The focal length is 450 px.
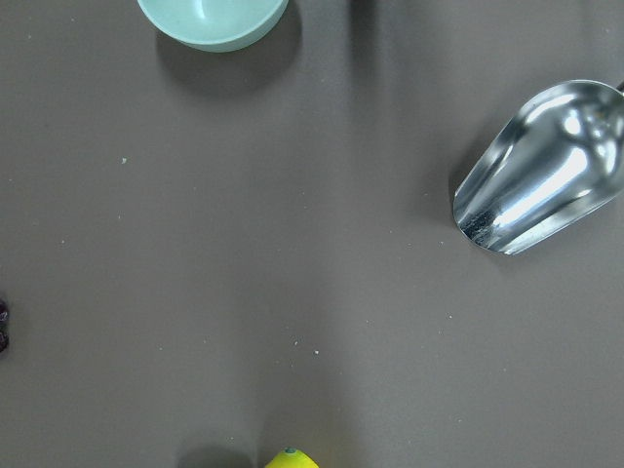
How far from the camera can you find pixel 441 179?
0.39 metres

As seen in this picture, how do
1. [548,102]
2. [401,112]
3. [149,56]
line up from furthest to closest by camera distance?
[149,56] > [401,112] > [548,102]

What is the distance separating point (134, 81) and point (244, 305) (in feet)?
0.77

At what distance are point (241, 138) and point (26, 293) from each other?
0.25m

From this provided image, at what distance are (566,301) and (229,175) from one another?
1.017 feet

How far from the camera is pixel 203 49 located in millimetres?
382

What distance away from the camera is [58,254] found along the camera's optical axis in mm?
423

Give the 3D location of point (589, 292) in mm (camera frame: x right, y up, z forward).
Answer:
(230, -50, 375)

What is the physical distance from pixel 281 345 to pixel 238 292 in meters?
0.06

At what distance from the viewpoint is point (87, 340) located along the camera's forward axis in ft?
1.37

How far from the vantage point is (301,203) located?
40.2cm

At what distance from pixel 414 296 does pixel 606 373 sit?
0.17m

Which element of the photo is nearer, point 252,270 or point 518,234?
point 518,234

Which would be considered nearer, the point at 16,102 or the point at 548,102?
the point at 548,102

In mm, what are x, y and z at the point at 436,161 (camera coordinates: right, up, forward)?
(107, 62, 392)

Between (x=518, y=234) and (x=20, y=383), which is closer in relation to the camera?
(x=518, y=234)

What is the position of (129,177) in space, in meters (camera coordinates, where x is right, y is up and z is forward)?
(-0.171, 0.051, 0.419)

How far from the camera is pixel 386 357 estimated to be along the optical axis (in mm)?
389

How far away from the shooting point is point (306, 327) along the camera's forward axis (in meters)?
0.40

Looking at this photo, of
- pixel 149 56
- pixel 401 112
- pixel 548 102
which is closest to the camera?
pixel 548 102

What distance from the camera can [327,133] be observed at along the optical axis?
403mm

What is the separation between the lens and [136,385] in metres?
0.41

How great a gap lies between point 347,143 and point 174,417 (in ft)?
0.95
